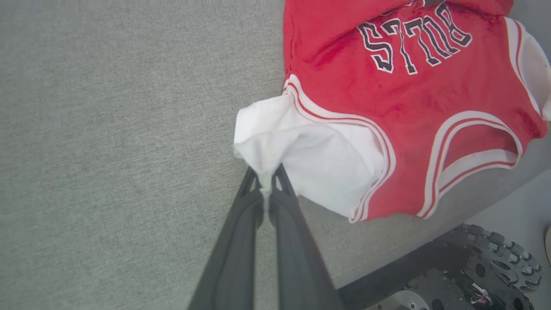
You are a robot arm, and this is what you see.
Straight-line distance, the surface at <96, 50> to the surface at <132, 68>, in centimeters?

~4.0 centimeters

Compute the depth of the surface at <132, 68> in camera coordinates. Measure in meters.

~0.179 meters

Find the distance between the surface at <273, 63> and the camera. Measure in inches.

~7.8 inches

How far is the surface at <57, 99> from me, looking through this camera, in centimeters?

~16.4 centimeters

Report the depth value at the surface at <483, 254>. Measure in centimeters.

~38.9 centimeters

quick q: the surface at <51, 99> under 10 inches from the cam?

yes

